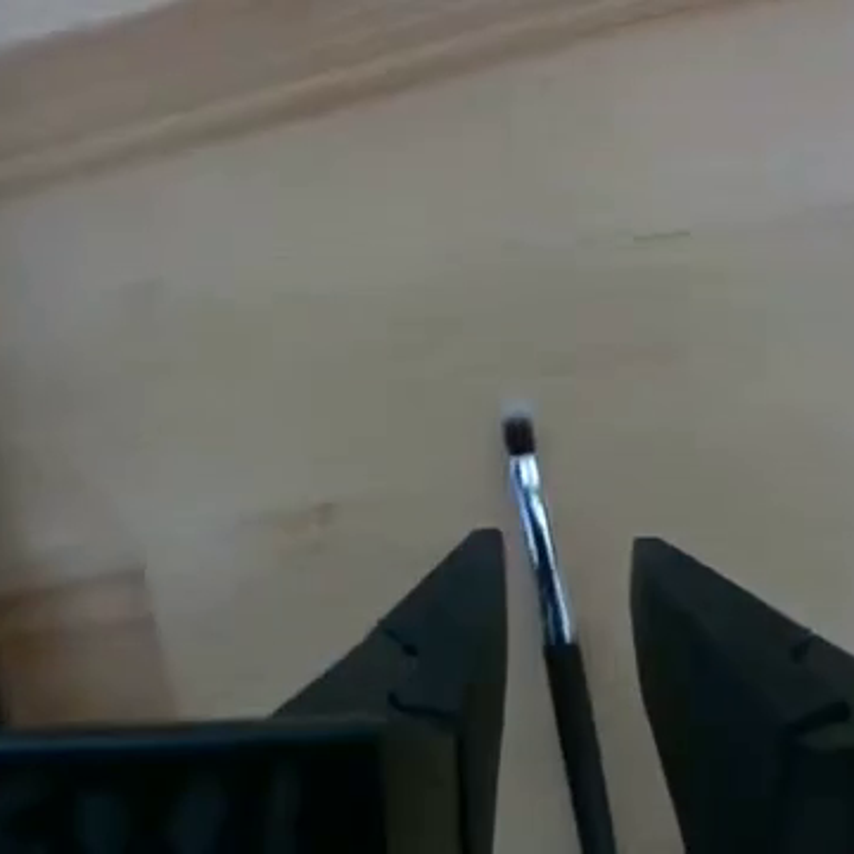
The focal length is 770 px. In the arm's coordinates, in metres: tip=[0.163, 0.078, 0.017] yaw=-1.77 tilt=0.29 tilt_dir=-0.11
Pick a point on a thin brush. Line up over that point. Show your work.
Thin brush: at (549, 591)
Going straight down, the gripper lands at: (570, 536)
Error right in the image ≈ -0.003 m
Error up in the image ≈ -0.009 m
Image right, in the arm's axes = (cos(yaw), sin(yaw)) = (cos(-1.77), sin(-1.77)) = (-0.198, -0.980)
Image up, in the arm's axes = (-sin(yaw), cos(yaw)) = (0.980, -0.198)
Move = error right × image right + error up × image up = -0.003 × (-0.198, -0.980) + (-0.009) × (0.980, -0.198) = (-0.008, 0.005) m
New position = tip + move = (0.163, 0.078) + (-0.008, 0.005) = (0.155, 0.083) m
Length of the move = √((-0.008)² + 0.005²) = 0.009 m
Lined up before the move (within 0.02 m)? 0.009 < 0.02, so yes
